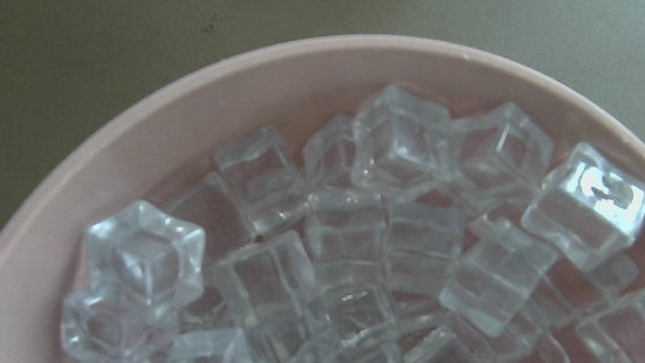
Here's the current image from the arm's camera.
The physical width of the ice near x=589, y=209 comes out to 1 in.
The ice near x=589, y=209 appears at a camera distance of 6 in.
